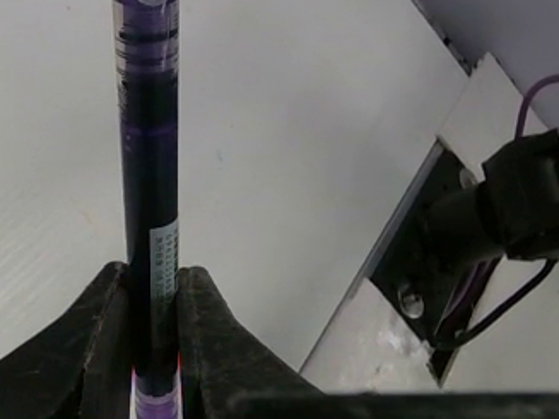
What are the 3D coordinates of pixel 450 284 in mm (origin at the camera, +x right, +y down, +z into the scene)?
(145, 65, 603)

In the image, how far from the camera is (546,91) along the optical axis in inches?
31.63

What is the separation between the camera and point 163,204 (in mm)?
113

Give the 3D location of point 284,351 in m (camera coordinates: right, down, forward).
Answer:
(0.002, 0.097, 0.462)

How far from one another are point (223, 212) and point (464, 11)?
1.512 ft

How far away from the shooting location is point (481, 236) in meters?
0.56

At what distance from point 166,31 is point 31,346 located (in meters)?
0.05

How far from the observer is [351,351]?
503 millimetres

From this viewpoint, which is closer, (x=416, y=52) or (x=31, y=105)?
(x=31, y=105)

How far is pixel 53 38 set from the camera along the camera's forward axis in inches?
16.32

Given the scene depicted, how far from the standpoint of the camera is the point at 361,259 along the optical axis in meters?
0.55

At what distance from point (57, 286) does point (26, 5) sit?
0.18 meters

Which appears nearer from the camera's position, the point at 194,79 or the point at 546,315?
the point at 194,79

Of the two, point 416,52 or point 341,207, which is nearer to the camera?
point 341,207

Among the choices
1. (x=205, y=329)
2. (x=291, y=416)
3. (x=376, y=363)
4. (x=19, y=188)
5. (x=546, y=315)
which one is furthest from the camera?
(x=546, y=315)

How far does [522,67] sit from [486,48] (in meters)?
0.04

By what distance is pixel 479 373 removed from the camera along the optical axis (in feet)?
1.96

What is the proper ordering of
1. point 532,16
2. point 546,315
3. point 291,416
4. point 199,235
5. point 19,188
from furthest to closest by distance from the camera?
point 532,16 → point 546,315 → point 199,235 → point 19,188 → point 291,416

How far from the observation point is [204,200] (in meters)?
0.46

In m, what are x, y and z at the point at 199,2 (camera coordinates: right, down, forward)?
(-0.063, -0.162, 0.517)

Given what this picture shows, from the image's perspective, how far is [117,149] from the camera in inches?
16.55

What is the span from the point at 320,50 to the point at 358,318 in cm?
23.9

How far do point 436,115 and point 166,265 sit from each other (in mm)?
609
